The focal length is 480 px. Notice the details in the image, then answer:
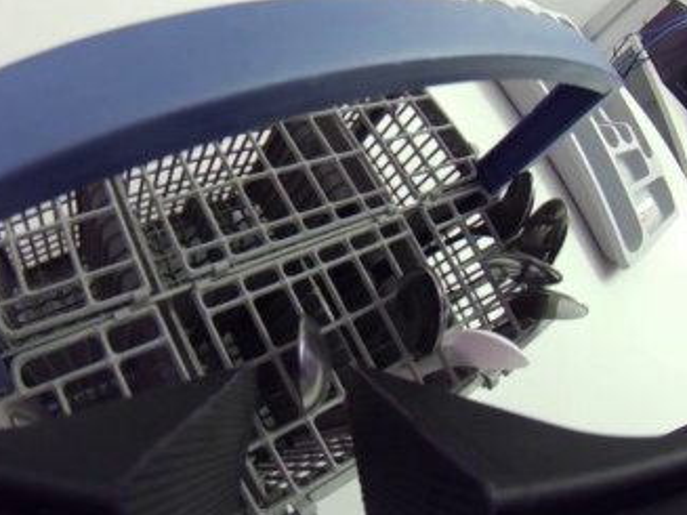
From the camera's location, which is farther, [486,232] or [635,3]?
[635,3]

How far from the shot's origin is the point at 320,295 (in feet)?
0.514

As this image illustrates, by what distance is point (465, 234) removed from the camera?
198mm

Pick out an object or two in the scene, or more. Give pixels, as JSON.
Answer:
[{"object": "slim silver utensil", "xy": [305, 343]}]

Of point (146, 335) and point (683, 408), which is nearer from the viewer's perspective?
point (146, 335)

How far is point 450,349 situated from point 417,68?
116 millimetres

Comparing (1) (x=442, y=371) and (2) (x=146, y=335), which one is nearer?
(2) (x=146, y=335)

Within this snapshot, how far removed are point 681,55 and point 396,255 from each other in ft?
4.445

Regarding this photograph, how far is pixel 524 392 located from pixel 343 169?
25.3 cm

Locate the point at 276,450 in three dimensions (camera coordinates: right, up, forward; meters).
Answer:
(-0.019, -0.056, 0.128)

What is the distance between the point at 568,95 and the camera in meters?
0.163

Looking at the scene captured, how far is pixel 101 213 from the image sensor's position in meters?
0.131

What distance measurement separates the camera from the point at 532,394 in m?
0.344

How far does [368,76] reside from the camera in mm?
62

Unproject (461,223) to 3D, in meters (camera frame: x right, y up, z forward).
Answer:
(0.050, 0.014, 0.198)

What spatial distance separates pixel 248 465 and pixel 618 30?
1.010 meters

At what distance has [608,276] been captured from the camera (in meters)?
0.465

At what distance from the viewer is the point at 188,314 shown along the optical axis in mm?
137
